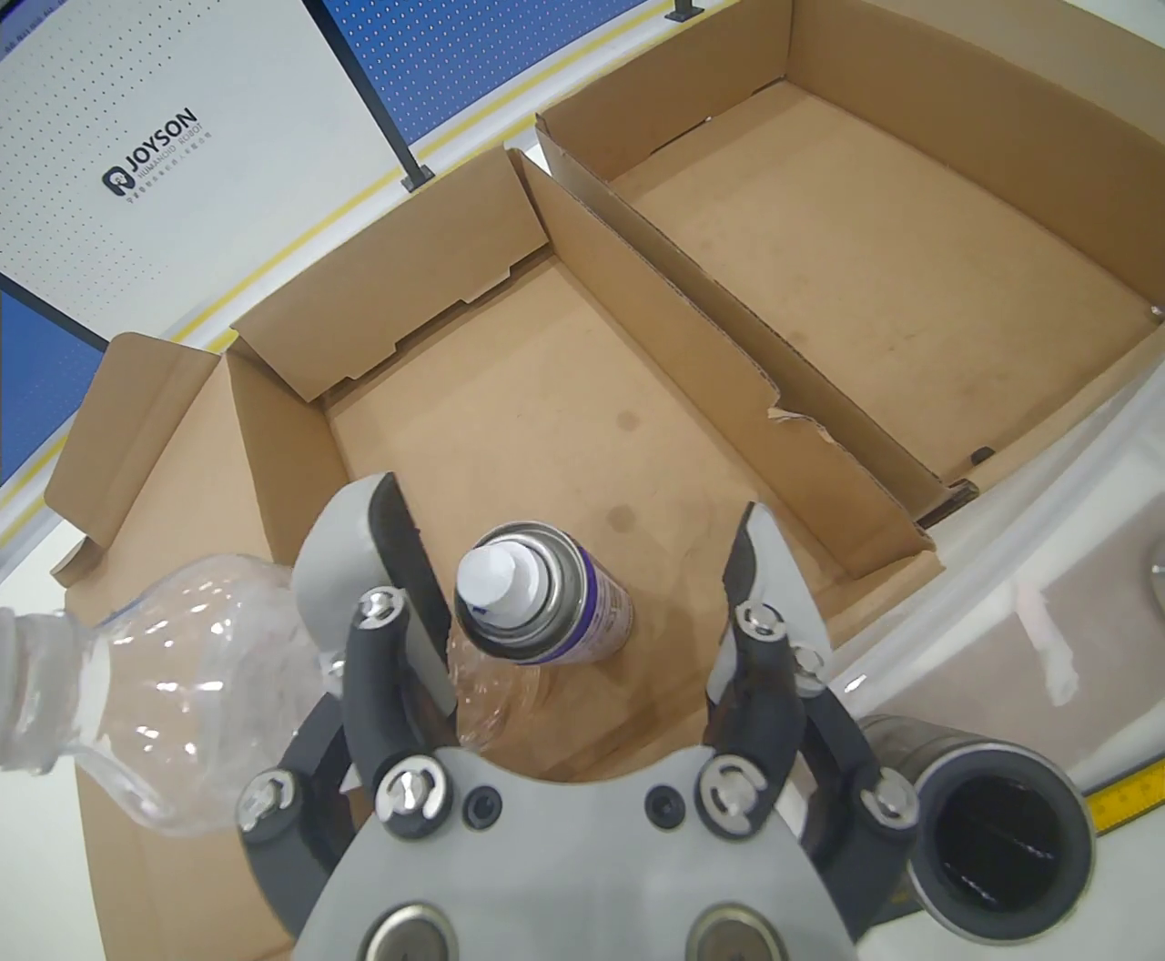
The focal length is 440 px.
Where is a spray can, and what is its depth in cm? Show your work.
Position in the image: (545, 602)
Opposite edges: (489, 654), (589, 554)
Apparent size = √((589 - 489)² + (654 - 554)²) = 141 px
Actual size ≈ 4.1 cm
Depth = focal length · actual size / apparent size = 440 · 4.1 / 141 = 12.8 cm
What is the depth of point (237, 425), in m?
0.238
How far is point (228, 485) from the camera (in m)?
0.232
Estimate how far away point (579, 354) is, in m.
0.271
